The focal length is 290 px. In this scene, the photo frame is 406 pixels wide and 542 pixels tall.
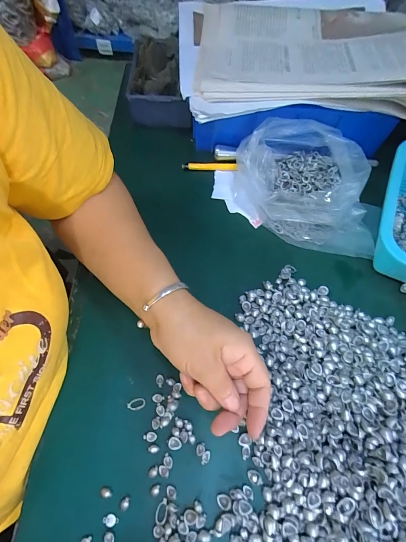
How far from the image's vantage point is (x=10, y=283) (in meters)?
0.19

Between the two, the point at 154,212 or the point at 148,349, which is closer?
the point at 148,349

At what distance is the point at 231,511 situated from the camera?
0.25 meters

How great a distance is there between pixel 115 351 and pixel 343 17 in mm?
519

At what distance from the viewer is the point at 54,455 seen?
0.856 feet

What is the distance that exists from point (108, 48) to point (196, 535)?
2.84 metres

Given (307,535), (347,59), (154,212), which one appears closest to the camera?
(307,535)

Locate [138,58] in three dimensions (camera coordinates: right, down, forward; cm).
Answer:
(-11.2, -36.5, 50.1)

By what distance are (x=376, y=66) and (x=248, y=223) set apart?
0.22 metres

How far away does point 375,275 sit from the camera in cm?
35.7

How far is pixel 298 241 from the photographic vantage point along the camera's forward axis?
373mm

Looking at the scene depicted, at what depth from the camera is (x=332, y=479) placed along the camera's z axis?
0.830 feet

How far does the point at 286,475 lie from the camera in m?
0.26

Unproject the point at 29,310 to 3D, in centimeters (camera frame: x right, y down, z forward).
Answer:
(-12.2, 2.8, 20.6)

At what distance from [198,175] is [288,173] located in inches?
5.12

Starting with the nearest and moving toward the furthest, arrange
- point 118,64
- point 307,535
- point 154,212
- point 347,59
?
point 307,535
point 347,59
point 154,212
point 118,64

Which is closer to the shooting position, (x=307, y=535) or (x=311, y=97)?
(x=307, y=535)

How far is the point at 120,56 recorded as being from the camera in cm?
210.2

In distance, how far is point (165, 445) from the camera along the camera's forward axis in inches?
10.68

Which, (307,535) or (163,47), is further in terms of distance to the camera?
(163,47)

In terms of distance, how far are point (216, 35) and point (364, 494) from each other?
0.72 meters

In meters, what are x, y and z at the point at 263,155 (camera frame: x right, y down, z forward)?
(0.079, -0.151, 0.380)

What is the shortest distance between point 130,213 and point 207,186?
15.9 cm
